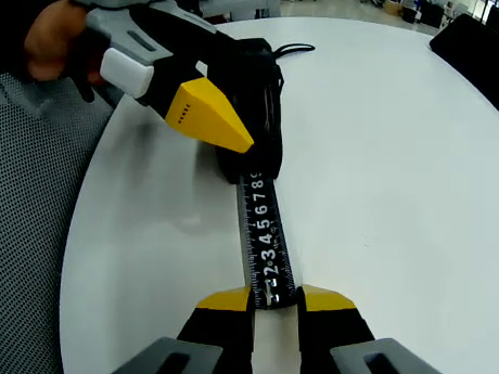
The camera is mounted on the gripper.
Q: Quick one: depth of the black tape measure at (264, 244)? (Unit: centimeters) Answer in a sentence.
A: Seen from the camera, the black tape measure at (264, 244) lies at a depth of 12.8 cm.
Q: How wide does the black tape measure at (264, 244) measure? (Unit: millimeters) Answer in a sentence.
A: For the black tape measure at (264, 244), the width is 25 mm.
